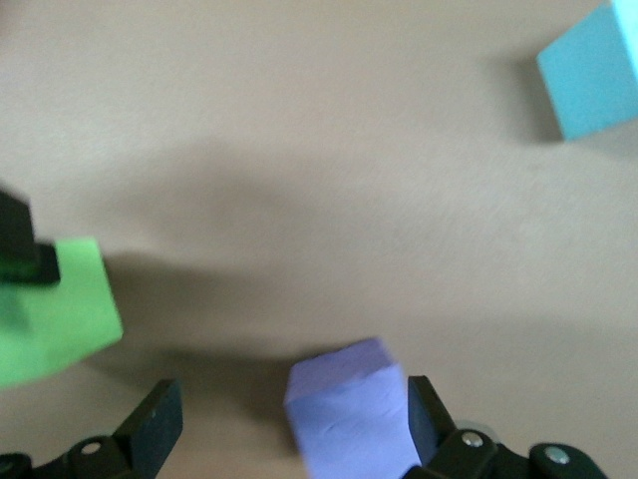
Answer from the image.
Q1. If the light blue block at (x=590, y=65) were slid to the green block at (x=54, y=324), which way would it move in the image, down or up?
A1. down

Q2. in the image, relative to the light blue block at (x=590, y=65), is the green block at (x=54, y=324) left or right?
A2. left

